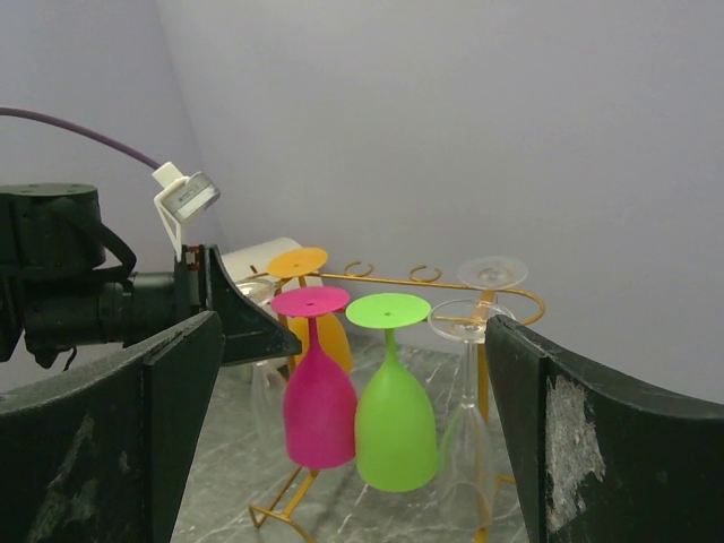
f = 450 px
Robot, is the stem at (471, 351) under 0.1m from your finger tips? no
